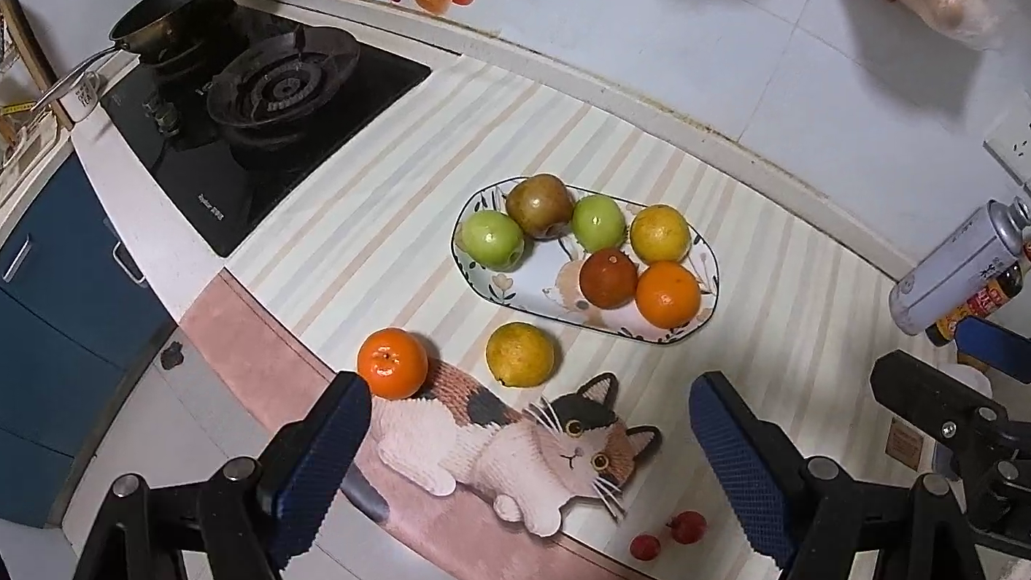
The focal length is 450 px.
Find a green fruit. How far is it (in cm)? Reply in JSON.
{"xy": [599, 224], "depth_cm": 43.7}
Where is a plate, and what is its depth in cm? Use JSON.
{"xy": [543, 286], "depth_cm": 44.8}
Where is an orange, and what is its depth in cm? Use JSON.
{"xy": [392, 359], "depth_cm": 35.8}
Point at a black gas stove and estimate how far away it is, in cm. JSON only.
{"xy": [291, 89], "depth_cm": 57.9}
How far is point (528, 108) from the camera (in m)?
0.597
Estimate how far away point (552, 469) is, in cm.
36.0
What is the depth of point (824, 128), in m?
0.434
